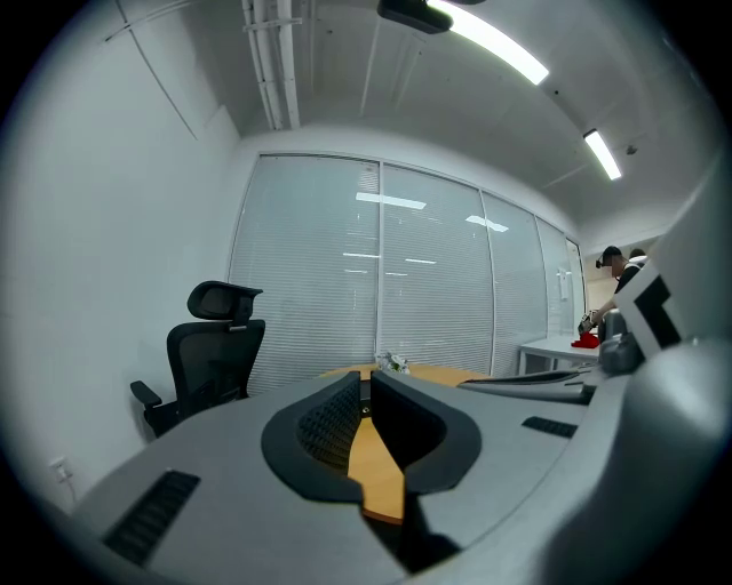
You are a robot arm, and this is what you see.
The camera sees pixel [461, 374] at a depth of 84 cm.
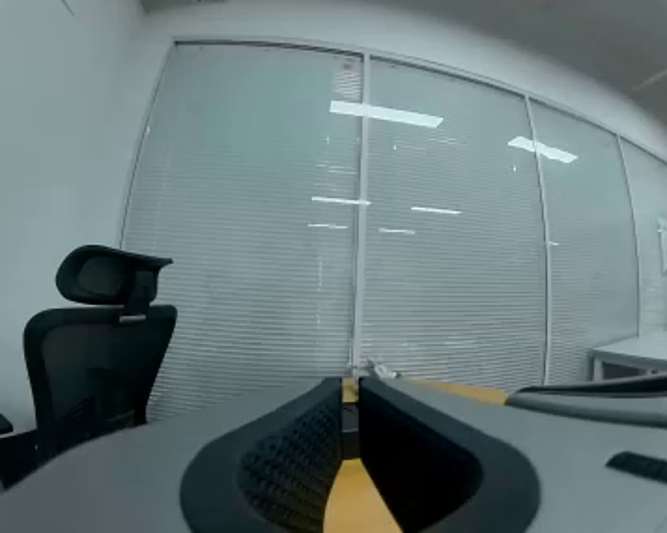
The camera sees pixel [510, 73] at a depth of 143 cm.
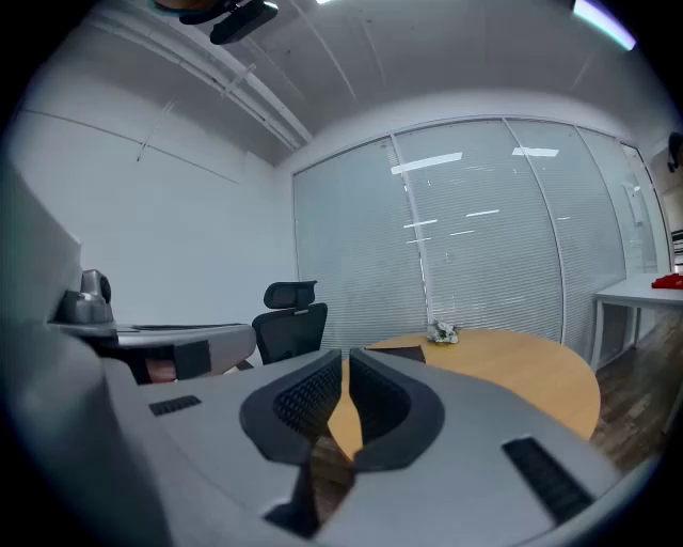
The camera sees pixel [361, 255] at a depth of 123 cm.
